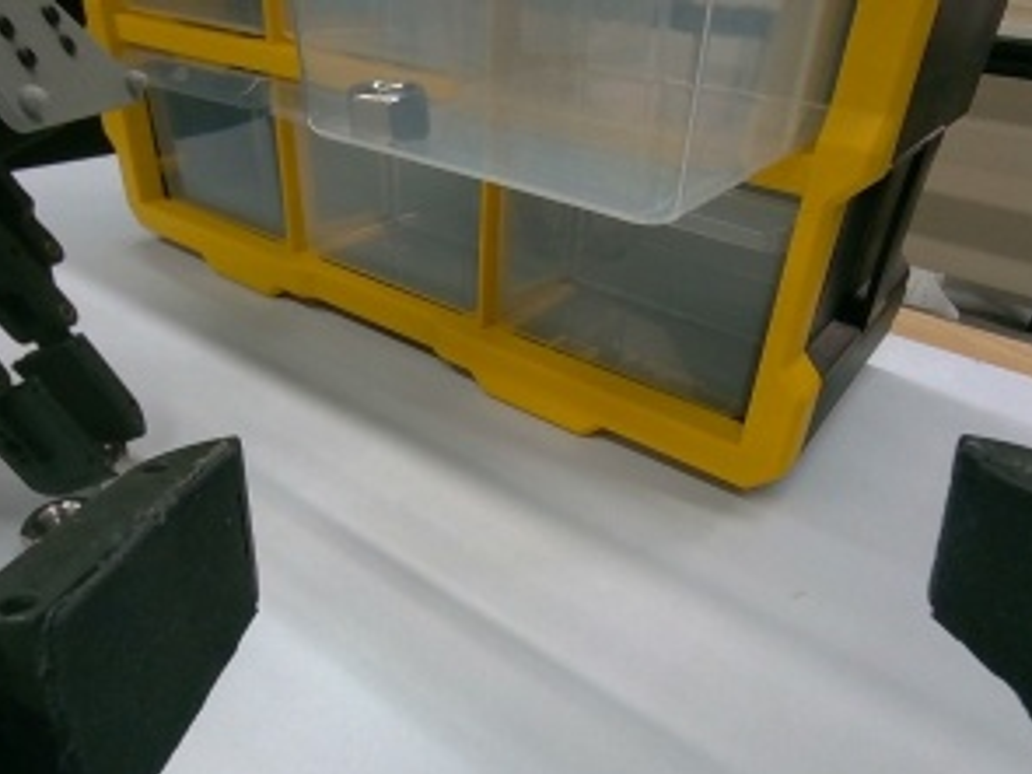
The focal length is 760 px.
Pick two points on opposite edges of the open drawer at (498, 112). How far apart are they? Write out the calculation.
True span ≈ 14.0 cm
Opposite edges: (302, 112), (820, 112)
Span in pixels = 820 - 302 = 518 px
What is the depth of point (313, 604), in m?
0.218
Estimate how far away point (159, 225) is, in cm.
42.1
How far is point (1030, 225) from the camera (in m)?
1.145
